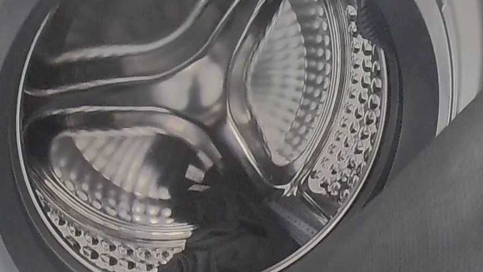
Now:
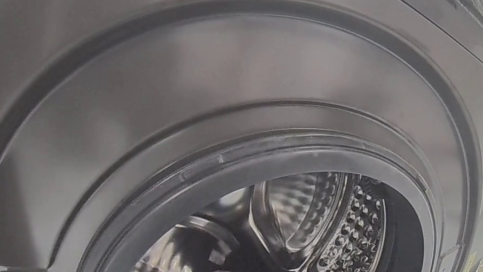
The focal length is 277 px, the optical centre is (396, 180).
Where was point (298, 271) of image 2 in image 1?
[288, 187]
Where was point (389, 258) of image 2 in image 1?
[394, 135]
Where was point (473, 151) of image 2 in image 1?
out of view
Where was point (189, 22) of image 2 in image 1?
out of view
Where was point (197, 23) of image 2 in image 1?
out of view
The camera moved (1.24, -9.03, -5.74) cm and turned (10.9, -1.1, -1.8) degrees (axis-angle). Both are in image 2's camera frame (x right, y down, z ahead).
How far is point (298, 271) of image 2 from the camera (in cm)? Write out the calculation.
Same point in image 1: (288, 187)
Lens distortion: too large to triangulate
Depth ≈ 56.2 cm
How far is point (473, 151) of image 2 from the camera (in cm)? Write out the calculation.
Same point in image 1: out of view, so can't triangulate
Depth ≈ 27.2 cm
